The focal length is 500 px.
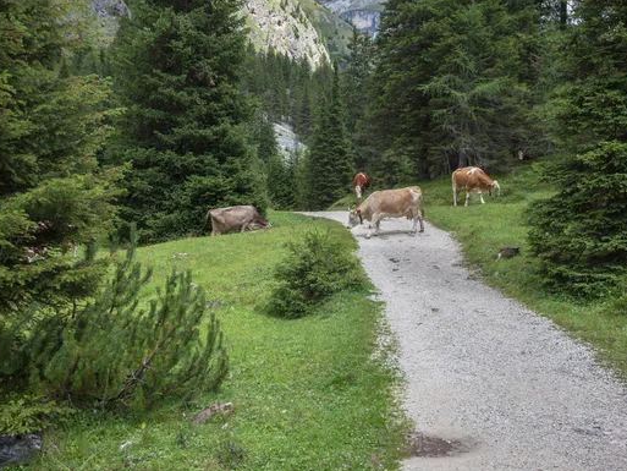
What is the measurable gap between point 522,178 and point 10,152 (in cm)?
2799

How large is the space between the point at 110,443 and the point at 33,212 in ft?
8.68

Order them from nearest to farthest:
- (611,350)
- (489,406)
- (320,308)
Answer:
(489,406) < (611,350) < (320,308)

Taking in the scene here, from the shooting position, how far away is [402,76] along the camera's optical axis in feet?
117

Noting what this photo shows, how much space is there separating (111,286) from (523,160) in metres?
35.4

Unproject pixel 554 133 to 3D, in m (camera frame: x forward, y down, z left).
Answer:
(11.93, -2.41, -5.71)

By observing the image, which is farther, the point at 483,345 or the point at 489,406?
the point at 483,345

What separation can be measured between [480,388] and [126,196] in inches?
830

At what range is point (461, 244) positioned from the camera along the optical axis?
17.8 m

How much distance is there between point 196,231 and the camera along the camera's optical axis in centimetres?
2424

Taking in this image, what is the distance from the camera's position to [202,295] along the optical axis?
23.0 feet

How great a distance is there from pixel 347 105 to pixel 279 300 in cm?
6508

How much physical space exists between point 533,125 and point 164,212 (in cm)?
2377

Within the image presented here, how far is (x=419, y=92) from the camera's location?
36.0 m

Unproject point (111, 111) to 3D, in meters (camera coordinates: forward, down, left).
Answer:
(5.86, -1.45, 2.37)

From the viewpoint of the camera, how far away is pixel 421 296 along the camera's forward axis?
39.1 ft

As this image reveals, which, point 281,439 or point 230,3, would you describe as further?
point 230,3

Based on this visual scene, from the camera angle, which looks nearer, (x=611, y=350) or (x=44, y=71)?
(x=44, y=71)

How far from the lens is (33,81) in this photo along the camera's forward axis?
5548 mm

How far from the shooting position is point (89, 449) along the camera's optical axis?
210 inches

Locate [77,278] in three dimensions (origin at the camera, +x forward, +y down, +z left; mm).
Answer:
(5269, 454, 2500)

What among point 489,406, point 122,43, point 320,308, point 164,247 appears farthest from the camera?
point 122,43

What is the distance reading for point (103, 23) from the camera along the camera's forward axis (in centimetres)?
633
